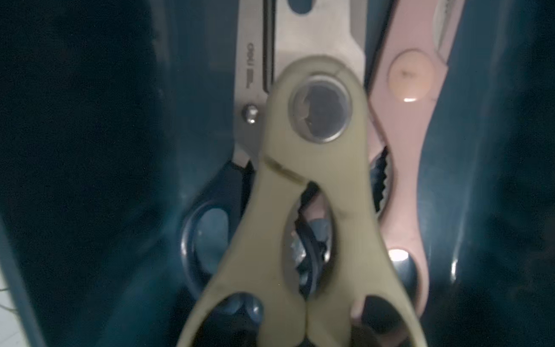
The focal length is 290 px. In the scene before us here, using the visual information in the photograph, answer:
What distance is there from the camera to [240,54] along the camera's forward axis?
0.379ft

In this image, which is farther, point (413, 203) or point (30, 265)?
point (413, 203)

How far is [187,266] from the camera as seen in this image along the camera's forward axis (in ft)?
0.471

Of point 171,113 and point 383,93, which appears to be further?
point 171,113

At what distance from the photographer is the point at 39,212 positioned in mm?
84

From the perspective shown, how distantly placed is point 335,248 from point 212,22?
9.4 centimetres

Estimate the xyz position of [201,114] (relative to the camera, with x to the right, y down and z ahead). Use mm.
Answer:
(-32, -24, 127)

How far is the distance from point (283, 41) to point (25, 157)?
80 mm

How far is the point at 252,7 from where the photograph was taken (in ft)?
0.362

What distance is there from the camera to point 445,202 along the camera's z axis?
12.1cm

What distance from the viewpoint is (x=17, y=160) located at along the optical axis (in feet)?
0.257

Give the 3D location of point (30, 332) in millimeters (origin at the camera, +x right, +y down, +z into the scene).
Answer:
(-69, 42, 85)

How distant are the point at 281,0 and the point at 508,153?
0.102 meters

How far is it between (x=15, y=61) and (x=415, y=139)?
123mm

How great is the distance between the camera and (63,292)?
92 mm

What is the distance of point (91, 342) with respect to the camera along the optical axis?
0.334 ft

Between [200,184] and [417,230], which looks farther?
[200,184]

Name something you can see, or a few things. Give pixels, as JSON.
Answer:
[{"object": "cream-handled scissors", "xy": [314, 173]}]
